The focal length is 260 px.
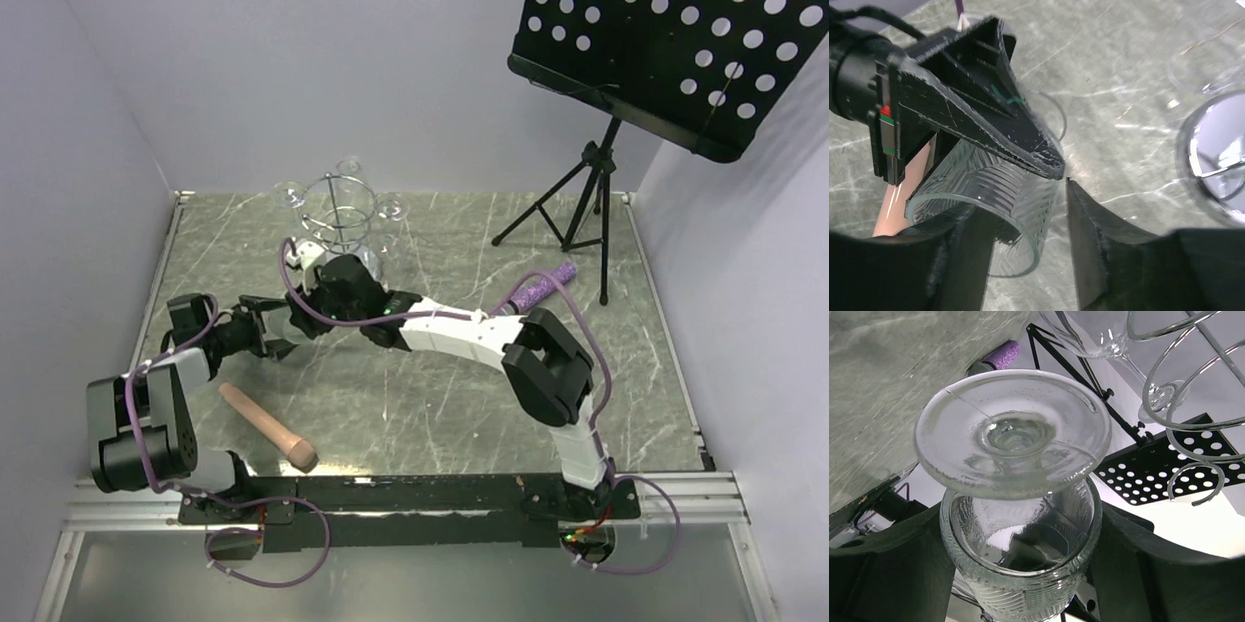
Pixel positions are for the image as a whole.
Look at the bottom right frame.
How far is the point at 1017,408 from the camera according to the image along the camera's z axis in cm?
9.5

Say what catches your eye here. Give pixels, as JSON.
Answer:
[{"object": "wine glass", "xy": [1014, 440]}]

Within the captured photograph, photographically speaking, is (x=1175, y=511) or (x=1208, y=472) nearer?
(x=1208, y=472)

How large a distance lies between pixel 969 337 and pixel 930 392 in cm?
9.7

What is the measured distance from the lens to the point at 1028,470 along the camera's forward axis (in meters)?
0.08

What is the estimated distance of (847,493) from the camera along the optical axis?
0.38m

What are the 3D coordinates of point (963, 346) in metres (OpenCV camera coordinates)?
(-0.098, -0.165, 0.342)

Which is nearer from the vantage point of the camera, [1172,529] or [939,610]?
[939,610]

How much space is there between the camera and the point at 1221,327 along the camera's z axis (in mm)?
523

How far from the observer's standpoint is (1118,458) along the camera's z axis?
2.614 feet

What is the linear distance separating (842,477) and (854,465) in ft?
0.06

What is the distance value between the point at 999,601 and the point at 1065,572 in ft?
0.10

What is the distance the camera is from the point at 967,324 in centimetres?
28.9

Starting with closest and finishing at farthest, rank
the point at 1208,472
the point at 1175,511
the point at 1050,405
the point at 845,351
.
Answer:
the point at 1050,405, the point at 845,351, the point at 1208,472, the point at 1175,511

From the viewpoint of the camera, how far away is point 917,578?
0.292 ft

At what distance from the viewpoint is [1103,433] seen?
8.7 cm

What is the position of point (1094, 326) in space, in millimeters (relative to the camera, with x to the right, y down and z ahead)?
(59, -147, 260)
